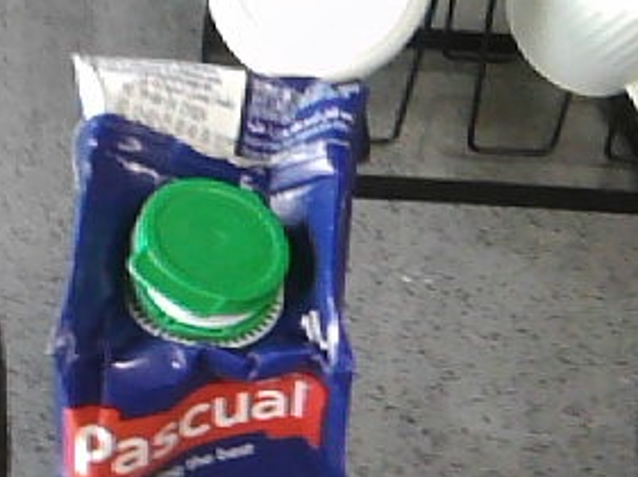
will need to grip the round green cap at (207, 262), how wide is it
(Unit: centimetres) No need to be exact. 3 centimetres
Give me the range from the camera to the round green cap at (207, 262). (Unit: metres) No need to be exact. 0.21 metres
